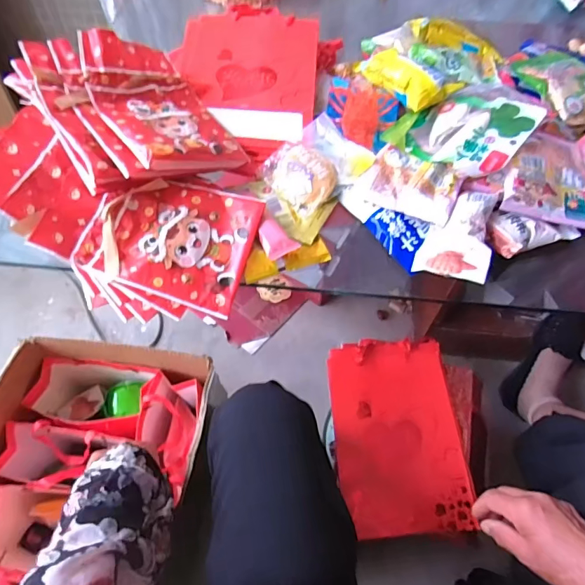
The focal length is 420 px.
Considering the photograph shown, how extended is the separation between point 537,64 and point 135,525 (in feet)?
2.60

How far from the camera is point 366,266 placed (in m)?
0.89

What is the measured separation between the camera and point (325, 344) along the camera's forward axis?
37.62 inches

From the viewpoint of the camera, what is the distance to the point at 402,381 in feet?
2.26

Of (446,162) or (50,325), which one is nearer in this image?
(446,162)

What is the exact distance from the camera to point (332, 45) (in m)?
0.70

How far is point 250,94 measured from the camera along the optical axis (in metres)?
0.60

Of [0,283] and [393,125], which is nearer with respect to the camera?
[393,125]

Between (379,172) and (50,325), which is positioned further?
(50,325)

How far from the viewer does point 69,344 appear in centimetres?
63.1

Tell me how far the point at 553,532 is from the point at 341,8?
1016 mm

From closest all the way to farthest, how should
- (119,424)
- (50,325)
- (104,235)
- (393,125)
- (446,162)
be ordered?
1. (104,235)
2. (446,162)
3. (393,125)
4. (119,424)
5. (50,325)

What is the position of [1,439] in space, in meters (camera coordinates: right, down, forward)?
(-0.406, 0.205, 0.593)

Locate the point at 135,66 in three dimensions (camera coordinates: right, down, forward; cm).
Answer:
(-20.5, -29.4, 55.3)

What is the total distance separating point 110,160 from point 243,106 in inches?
8.36

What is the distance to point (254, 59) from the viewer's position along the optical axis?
64.5 centimetres

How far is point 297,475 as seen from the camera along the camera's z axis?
0.38 metres

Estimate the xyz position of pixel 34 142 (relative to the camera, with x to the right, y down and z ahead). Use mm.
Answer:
(-294, -171, 483)

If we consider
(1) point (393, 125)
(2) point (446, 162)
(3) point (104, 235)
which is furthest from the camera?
(1) point (393, 125)

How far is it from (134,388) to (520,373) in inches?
28.30

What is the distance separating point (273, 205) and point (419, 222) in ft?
0.60

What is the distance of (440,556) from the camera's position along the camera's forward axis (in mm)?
764

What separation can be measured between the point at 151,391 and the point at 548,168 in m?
0.61
